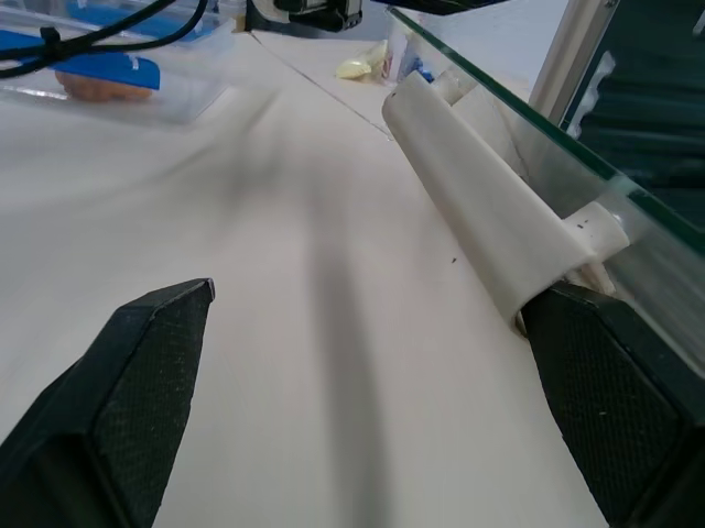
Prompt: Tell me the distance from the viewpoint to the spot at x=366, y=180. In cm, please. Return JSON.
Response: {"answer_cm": 33.4}

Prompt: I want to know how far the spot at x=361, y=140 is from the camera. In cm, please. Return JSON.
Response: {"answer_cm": 40.4}

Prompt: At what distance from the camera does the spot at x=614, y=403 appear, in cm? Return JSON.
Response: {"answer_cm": 6.6}

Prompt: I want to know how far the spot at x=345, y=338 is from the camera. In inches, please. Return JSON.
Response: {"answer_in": 8.0}

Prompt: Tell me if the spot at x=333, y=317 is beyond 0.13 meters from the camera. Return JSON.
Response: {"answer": true}

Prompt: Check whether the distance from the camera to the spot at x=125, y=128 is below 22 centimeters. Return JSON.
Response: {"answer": false}

